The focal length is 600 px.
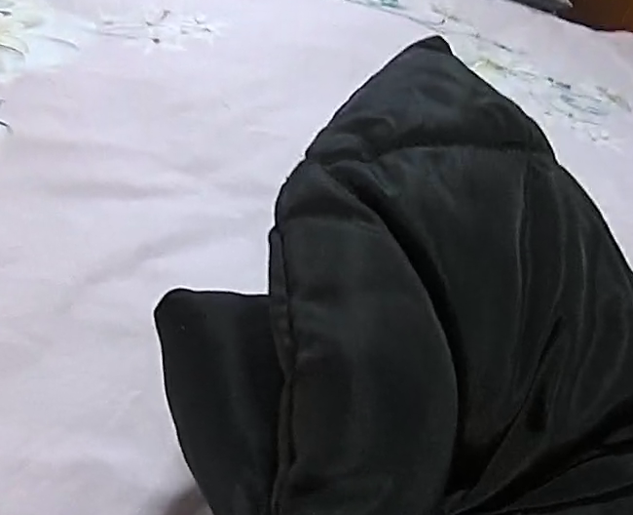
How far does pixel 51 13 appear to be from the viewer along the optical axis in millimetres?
498

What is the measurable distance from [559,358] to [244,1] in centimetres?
63.7

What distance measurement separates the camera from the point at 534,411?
4.64 inches

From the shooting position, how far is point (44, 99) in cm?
38.6

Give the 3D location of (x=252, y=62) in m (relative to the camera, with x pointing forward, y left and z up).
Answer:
(0.517, 0.057, 0.176)

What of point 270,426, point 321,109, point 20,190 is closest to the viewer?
point 270,426

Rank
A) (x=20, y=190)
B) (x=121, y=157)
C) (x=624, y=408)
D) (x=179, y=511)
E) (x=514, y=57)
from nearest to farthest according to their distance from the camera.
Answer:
(x=624, y=408) → (x=179, y=511) → (x=20, y=190) → (x=121, y=157) → (x=514, y=57)

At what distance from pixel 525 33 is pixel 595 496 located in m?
0.985

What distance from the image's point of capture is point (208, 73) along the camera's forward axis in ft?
1.574

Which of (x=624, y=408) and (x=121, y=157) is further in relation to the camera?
(x=121, y=157)

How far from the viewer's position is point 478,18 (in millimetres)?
916

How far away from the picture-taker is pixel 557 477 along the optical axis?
11.8cm

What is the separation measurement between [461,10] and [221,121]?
65.7cm

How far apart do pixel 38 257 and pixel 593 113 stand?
2.272 feet

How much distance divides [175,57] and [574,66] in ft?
2.206

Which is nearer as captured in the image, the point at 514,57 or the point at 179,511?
the point at 179,511

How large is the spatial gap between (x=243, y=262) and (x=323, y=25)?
424mm

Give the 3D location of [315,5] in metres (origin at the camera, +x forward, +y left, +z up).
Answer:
(0.709, 0.004, 0.319)

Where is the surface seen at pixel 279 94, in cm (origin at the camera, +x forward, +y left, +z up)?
(48.5, 3.1, 13.6)

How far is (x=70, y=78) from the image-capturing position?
418 millimetres

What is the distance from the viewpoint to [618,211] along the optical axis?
520 mm

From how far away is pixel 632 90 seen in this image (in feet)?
2.935

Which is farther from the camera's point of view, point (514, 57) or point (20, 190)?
point (514, 57)
